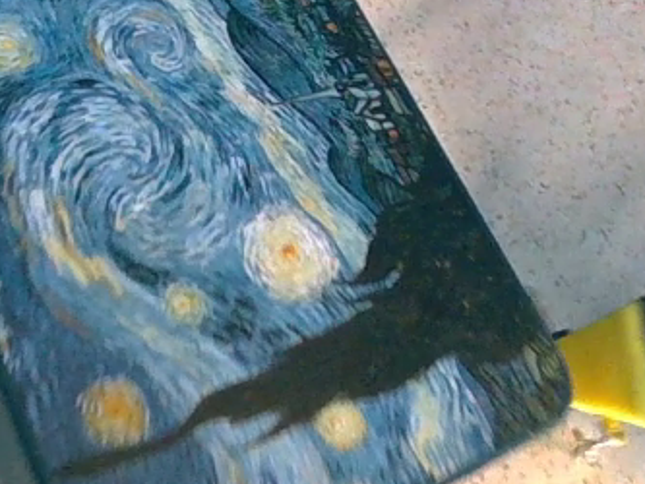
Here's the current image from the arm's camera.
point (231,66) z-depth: 192 millimetres
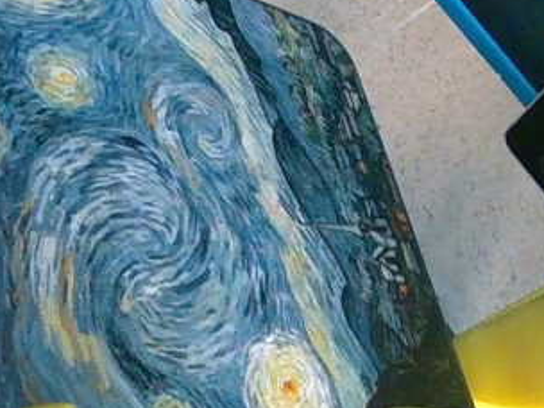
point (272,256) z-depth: 154 millimetres
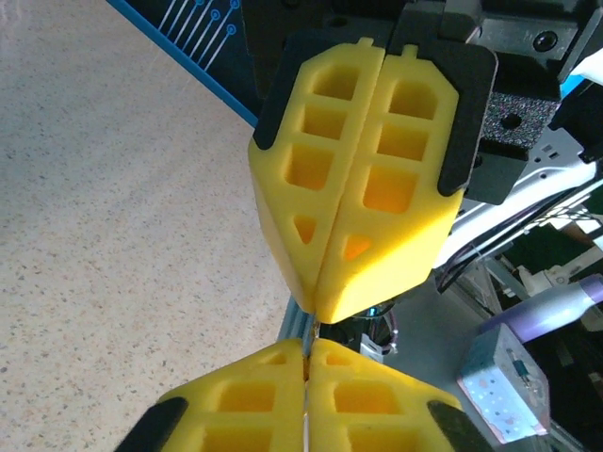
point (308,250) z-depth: 78 millimetres
